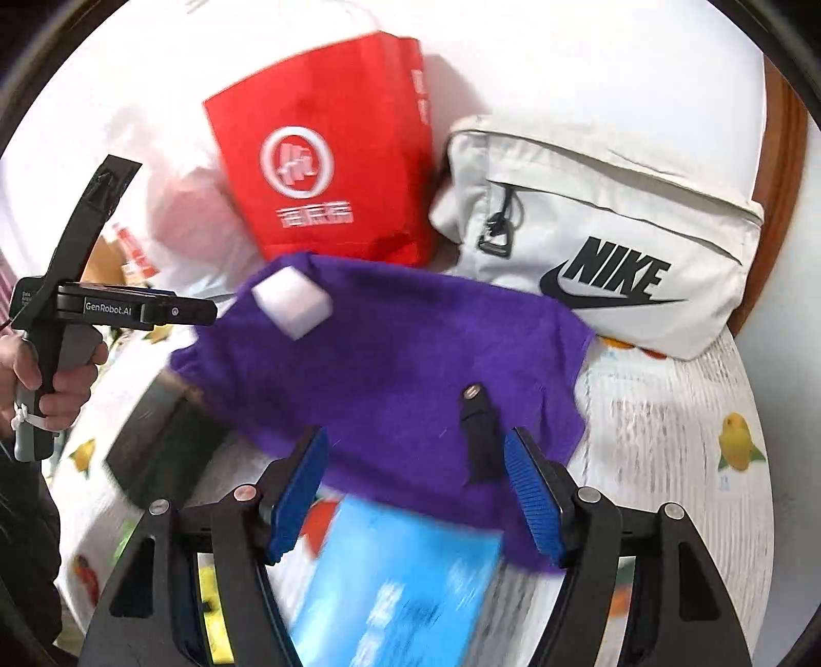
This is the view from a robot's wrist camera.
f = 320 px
### Which one is farther, camera-wise: the blue box or the snap?
the snap

### Now find how far the pale Nike pouch @ (606,242) is from the blue box @ (406,581). Answer in millimetres. A rough figure will do.
266 millimeters

### How far should the jaws open to grab the snap (millimetres)? A rough figure will do.
29 millimeters

